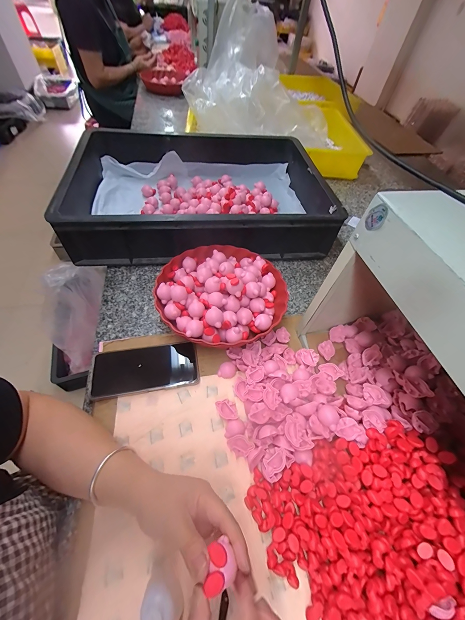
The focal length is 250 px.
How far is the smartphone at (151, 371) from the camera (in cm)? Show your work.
Opposite edges: (91, 377), (197, 362)
Actual span across the line of sight: about 17.7 cm
Span in the image = sqrt((197 - 91)^2 + (377 - 362)^2) = 107 px
Distance = focal length * actual span / span in the image = 250 * 17.7 / 107 = 41.4 cm
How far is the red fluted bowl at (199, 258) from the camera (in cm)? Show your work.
Opposite edges: (153, 297), (288, 297)
Actual span across the line of sight: about 25.7 cm
Span in the image = 288 - 153 = 135 px
Distance = focal length * actual span / span in the image = 250 * 25.7 / 135 = 47.6 cm
